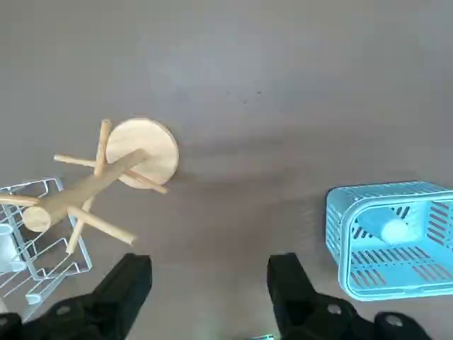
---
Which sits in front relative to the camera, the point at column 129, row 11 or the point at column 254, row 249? the point at column 129, row 11
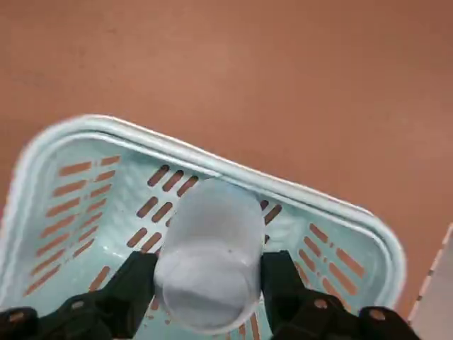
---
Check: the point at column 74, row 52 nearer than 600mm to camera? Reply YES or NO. YES
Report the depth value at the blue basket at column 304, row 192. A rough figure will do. 185mm
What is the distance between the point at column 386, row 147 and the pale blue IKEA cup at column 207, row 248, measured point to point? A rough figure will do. 309mm
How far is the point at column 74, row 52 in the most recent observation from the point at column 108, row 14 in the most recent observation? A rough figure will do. 56mm
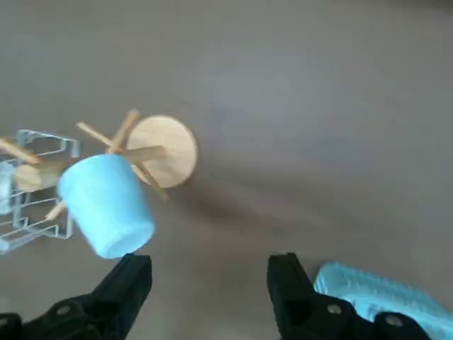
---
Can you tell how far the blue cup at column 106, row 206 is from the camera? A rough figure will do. 263mm
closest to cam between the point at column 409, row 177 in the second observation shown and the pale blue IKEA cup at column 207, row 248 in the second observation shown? the pale blue IKEA cup at column 207, row 248 in the second observation shown
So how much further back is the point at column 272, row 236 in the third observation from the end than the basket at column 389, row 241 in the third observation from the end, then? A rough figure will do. 86mm
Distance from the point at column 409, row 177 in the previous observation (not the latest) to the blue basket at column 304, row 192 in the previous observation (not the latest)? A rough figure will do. 242mm
